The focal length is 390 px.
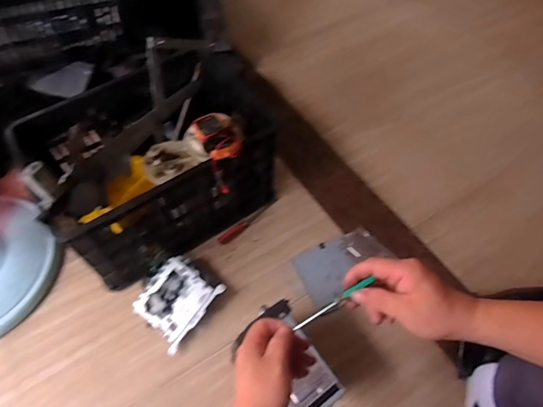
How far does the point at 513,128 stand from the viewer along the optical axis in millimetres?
1421

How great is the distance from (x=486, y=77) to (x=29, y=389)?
1652 millimetres

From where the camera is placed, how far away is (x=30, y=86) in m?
0.998

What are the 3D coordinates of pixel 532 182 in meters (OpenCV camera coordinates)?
(0.873, -0.070, 1.354)

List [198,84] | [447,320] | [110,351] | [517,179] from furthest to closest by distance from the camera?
[517,179] > [198,84] > [110,351] > [447,320]

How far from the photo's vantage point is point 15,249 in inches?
37.06

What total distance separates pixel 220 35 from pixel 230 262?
0.753 meters

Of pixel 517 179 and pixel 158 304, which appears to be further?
pixel 517 179

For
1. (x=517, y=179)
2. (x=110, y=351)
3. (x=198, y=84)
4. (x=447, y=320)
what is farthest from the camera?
(x=517, y=179)

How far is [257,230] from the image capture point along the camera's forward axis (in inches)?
39.63

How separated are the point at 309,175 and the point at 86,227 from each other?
0.578 meters

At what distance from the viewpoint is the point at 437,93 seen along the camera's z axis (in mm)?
1477

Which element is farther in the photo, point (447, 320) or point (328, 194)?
point (328, 194)

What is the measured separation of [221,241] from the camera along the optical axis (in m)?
0.993

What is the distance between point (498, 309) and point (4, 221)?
42.71 inches

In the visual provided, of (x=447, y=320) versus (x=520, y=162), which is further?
(x=520, y=162)

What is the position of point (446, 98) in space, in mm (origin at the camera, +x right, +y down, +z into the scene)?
(645, -387, 1480)

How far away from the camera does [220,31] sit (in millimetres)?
1261

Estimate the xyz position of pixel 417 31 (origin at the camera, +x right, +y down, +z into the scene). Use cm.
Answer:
(51.1, -60.8, 141.1)

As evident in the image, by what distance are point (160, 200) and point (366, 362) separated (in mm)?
545

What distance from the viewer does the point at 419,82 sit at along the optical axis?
1472 mm

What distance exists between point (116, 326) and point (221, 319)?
233 millimetres

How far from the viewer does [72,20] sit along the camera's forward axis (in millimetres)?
948
